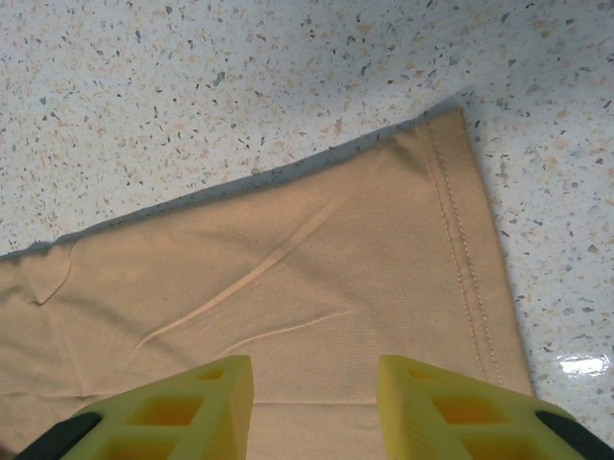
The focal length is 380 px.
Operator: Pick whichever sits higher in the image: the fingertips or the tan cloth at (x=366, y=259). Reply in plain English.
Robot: The tan cloth at (x=366, y=259) is higher in the image.
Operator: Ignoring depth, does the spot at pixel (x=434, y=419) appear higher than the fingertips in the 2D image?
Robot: No.
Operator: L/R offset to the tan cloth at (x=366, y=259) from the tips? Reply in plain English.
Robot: Just about 2.4 centimeters right.
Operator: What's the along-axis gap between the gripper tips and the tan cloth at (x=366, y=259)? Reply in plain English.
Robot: 7.7 centimeters forward.
